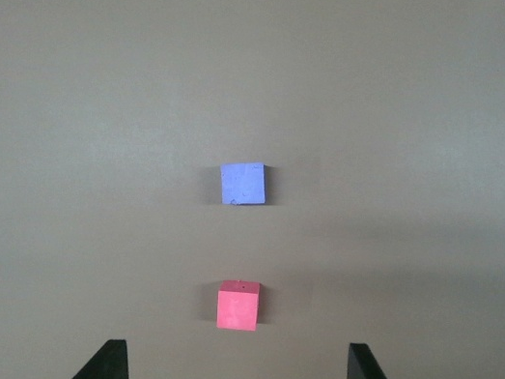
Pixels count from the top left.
> I need the width of the purple-blue block at (x=242, y=179). Tell me briefly.
The real-world width of the purple-blue block at (x=242, y=179) is close to 6.0cm.
> Would the pinkish-red block at (x=238, y=296) make it through a 4cm-wide passage? Yes or no?
No
> Distance from the pinkish-red block at (x=238, y=296) to the purple-blue block at (x=242, y=179)? Tell me briefly.
From the purple-blue block at (x=242, y=179) to the pinkish-red block at (x=238, y=296) it is 17.4cm.
> What's the camera's distance to the pinkish-red block at (x=238, y=296)? Tell me briefly.
Measured from the camera, the pinkish-red block at (x=238, y=296) is 56.2cm away.
